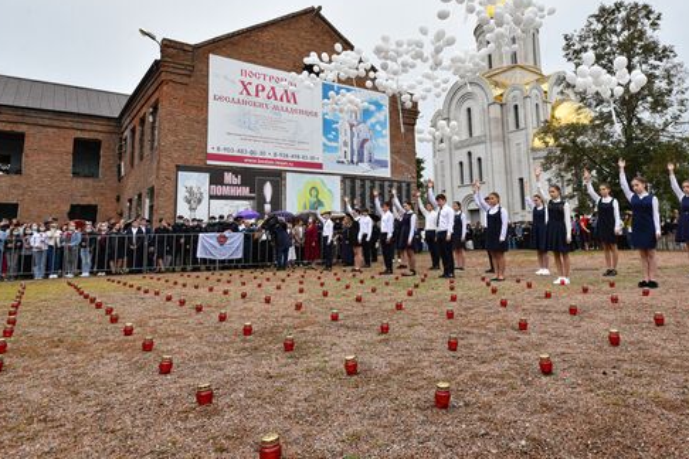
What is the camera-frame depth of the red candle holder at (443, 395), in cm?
317.9
